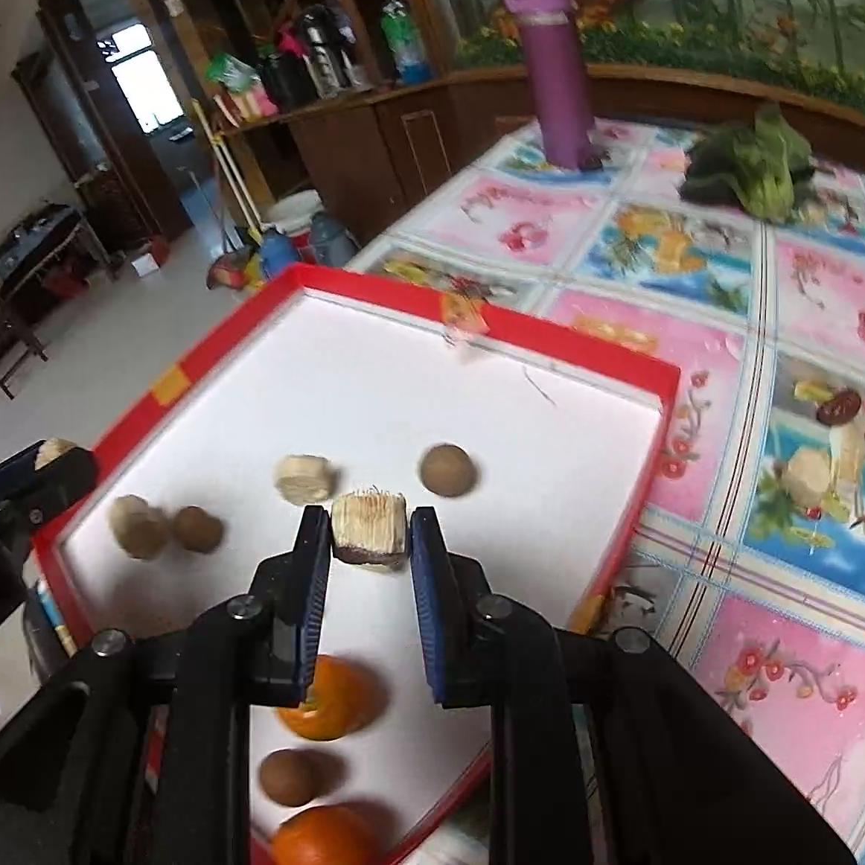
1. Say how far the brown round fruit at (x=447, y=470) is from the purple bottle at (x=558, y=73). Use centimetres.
38.6
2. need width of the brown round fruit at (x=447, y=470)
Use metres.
0.023
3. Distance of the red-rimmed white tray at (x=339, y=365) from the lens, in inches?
10.2
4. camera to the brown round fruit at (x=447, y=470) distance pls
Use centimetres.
17.6
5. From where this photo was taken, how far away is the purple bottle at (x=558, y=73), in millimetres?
316
